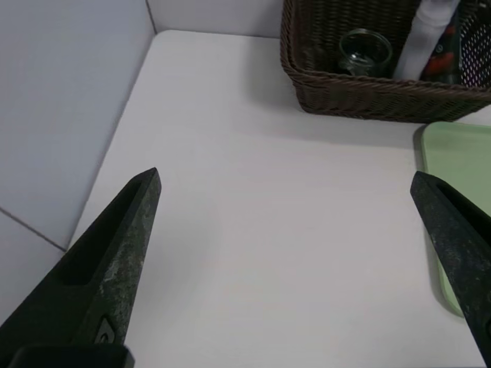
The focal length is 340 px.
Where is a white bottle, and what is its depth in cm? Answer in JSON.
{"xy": [431, 20], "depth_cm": 38.6}
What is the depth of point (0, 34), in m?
0.26
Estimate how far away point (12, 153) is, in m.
0.29
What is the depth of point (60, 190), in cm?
36.4
